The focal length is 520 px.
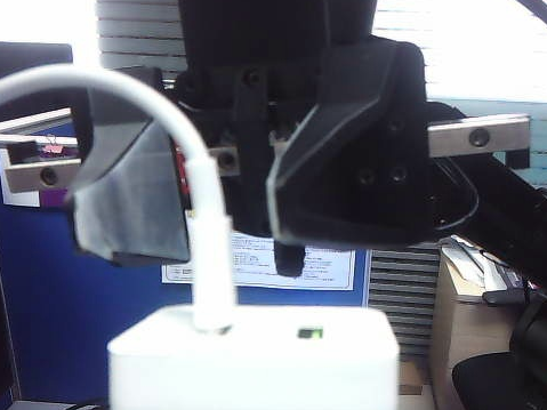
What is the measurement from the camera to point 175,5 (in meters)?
1.830

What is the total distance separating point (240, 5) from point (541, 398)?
376 millimetres

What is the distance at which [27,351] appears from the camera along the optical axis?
2.901 ft

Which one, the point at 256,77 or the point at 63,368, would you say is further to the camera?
the point at 63,368

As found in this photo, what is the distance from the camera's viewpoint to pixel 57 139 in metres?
0.776

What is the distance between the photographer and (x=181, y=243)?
17.3 cm

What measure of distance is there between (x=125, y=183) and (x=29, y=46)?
129.8cm

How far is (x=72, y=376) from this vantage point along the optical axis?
88.4 centimetres

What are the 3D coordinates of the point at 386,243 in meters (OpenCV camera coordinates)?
(0.035, 0.012, 0.157)

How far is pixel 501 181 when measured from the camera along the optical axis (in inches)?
11.50

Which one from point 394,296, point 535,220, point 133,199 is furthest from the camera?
point 394,296

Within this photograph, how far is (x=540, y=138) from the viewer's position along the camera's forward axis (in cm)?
181.5

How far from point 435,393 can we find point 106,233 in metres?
2.276

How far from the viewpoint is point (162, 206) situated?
16.0cm

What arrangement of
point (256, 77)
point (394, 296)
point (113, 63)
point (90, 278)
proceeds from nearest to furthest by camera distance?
1. point (256, 77)
2. point (90, 278)
3. point (113, 63)
4. point (394, 296)

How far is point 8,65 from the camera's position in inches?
49.18

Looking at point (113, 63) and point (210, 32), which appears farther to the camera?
point (113, 63)

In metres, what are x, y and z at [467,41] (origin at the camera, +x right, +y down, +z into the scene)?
(0.664, -0.559, 1.754)

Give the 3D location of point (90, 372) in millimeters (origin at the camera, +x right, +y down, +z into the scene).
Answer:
(-299, 277, 874)

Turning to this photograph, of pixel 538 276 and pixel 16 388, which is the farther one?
pixel 16 388

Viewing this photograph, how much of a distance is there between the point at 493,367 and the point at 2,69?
5.374 feet

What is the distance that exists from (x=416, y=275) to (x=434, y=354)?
1.152 ft

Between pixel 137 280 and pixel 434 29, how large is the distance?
1.408 meters
